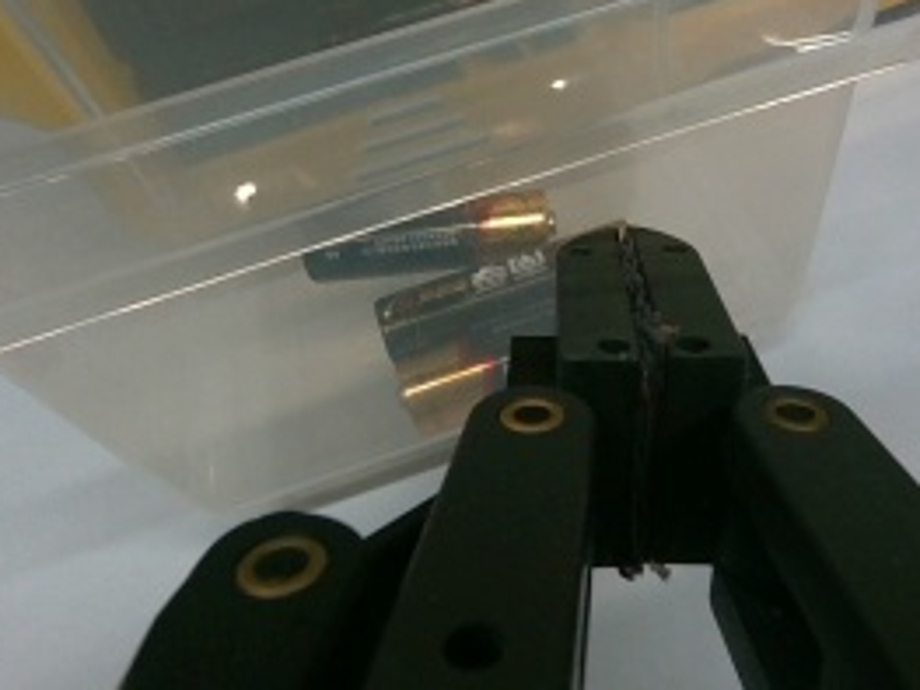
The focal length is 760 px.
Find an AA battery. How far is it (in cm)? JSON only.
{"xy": [473, 232], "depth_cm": 9.7}
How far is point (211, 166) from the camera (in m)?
0.075
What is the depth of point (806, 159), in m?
0.115
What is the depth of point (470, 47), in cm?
7.6
